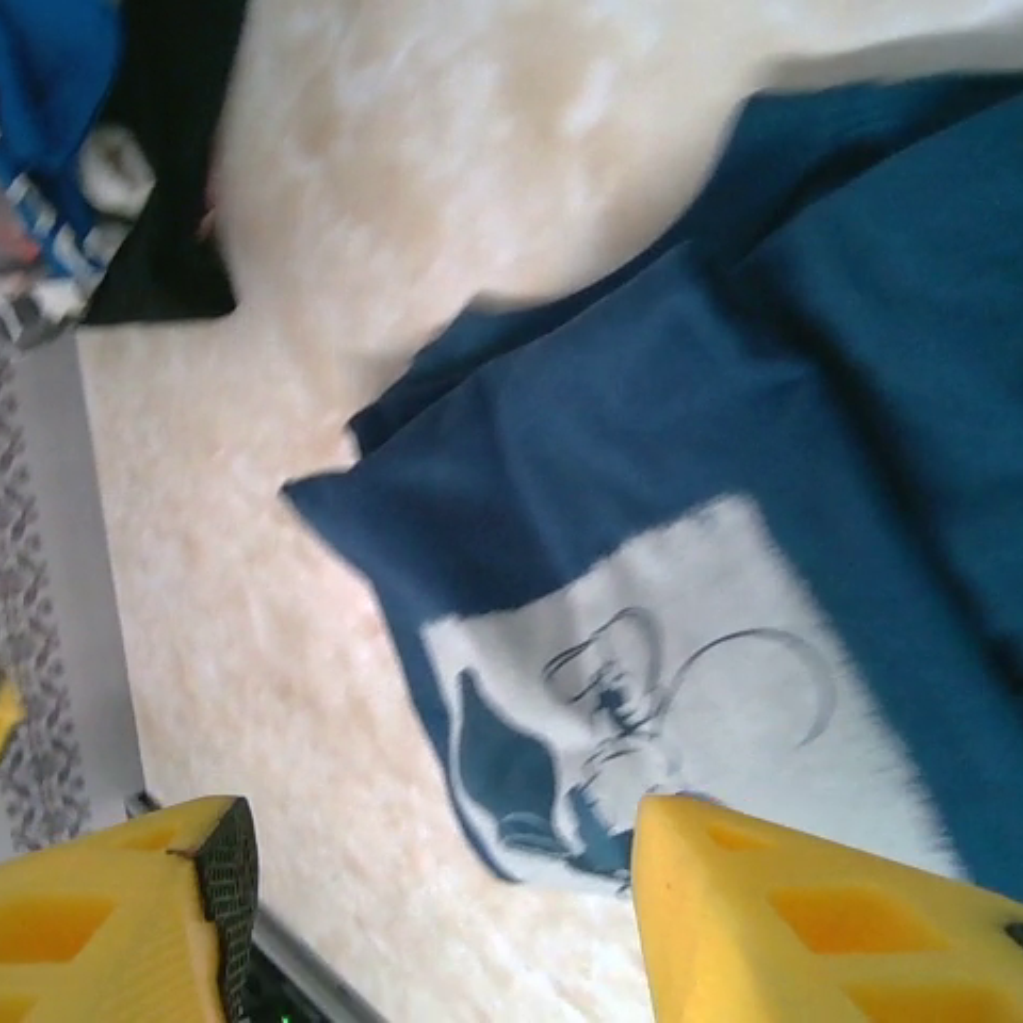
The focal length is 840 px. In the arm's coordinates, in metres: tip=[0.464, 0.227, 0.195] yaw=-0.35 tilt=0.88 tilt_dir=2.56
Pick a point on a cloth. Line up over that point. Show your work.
Cloth: pixel (715, 527)
Spot straight below the gripper: (962, 549)
Offset right in the picture ≈ -0.057 m
Offset up in the picture ≈ -0.004 m
Picture right, in the arm's axes = (cos(yaw), sin(yaw)) = (cos(-0.35), sin(-0.35)) = (0.939, -0.343)
Picture up, in the arm's axes = (-sin(yaw), cos(yaw)) = (0.343, 0.939)
Move = offset right × picture right + offset up × picture up = -0.057 × (0.939, -0.343) + (-0.004) × (0.343, 0.939) = (-0.055, 0.016) m
Target = tip + move = (0.464, 0.227) + (-0.055, 0.016) = (0.409, 0.243) m
Length of the move = √((-0.055)² + 0.016²) = 0.057 m
Lined up before moving (within 0.02 m)? 0.057 ≥ 0.02, so no
